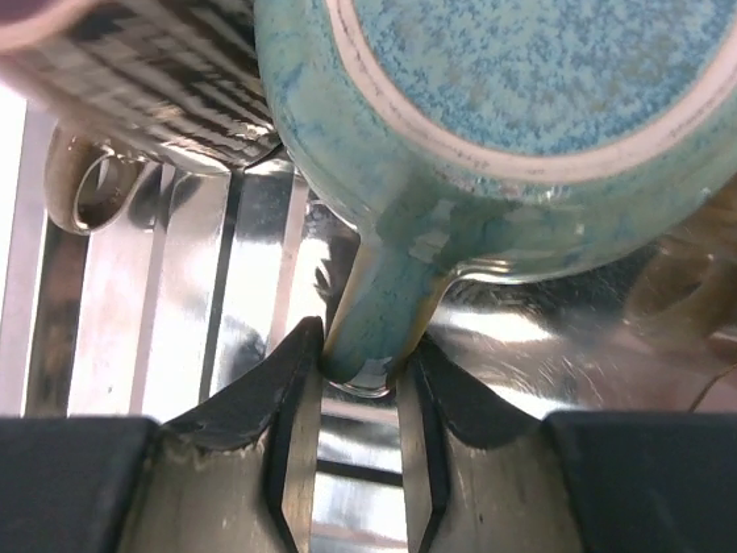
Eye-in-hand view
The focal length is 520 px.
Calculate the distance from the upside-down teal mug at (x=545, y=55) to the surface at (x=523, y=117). 0.9 cm
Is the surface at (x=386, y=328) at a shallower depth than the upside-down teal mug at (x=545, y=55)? no
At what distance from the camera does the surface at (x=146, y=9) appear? 8.4 cm
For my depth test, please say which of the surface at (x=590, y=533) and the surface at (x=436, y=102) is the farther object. the surface at (x=436, y=102)
